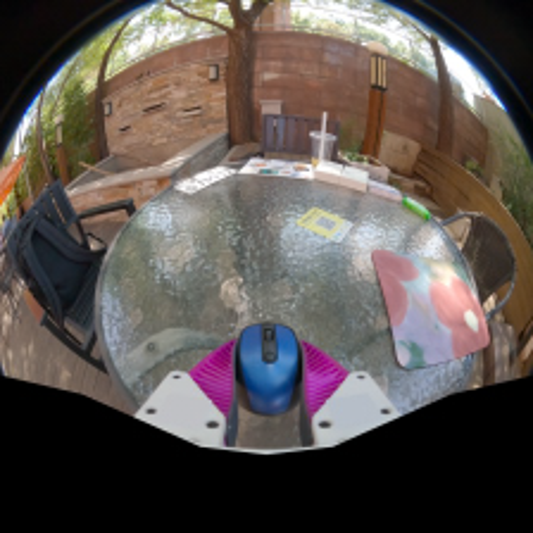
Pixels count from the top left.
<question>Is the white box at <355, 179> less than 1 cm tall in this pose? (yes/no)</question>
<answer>no</answer>
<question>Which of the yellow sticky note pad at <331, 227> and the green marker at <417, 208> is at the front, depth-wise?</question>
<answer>yellow sticky note pad</answer>
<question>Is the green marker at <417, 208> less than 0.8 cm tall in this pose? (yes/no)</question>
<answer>no</answer>
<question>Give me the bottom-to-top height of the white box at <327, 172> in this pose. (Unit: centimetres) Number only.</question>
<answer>3.0</answer>
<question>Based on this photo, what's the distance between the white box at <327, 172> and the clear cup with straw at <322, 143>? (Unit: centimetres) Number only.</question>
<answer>13.2</answer>
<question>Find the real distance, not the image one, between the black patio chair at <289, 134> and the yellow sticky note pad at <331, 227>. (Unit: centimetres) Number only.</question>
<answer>103.2</answer>
